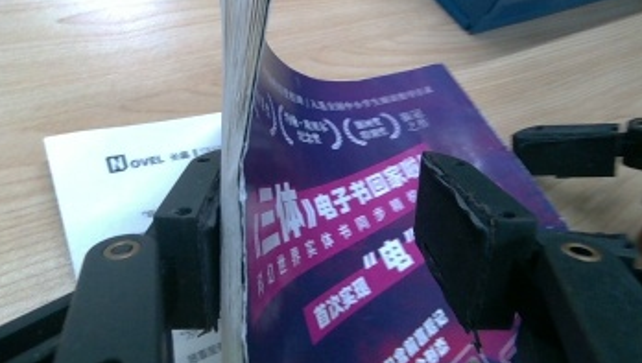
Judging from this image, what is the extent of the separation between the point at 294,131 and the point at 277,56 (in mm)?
55

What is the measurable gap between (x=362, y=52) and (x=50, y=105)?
0.478 ft

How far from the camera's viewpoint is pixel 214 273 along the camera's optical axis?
0.260 ft

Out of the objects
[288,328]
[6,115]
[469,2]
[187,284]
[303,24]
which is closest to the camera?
[187,284]

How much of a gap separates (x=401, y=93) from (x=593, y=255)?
0.133 m

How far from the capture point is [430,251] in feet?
0.329

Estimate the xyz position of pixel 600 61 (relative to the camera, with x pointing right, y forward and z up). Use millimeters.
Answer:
(187, 277, 80)

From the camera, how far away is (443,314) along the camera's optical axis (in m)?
0.137

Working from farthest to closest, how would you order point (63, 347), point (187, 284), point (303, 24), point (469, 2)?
1. point (469, 2)
2. point (303, 24)
3. point (187, 284)
4. point (63, 347)

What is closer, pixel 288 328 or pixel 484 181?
pixel 484 181

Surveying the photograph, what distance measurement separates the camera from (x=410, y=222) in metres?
0.153

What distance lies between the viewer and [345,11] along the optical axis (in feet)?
0.746

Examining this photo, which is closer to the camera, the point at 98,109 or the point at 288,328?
the point at 288,328

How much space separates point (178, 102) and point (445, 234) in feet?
0.400

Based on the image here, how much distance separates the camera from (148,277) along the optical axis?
6.3cm

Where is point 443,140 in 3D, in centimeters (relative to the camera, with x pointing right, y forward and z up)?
(5.5, 18.2, 1.8)

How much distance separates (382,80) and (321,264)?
0.099m

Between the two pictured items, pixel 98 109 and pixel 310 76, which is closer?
pixel 98 109

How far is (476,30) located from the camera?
24.9cm

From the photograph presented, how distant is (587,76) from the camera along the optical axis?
0.860 ft

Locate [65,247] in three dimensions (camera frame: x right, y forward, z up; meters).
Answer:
(-0.081, 0.122, -0.021)

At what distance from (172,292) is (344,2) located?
0.204 metres

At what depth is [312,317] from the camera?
122mm
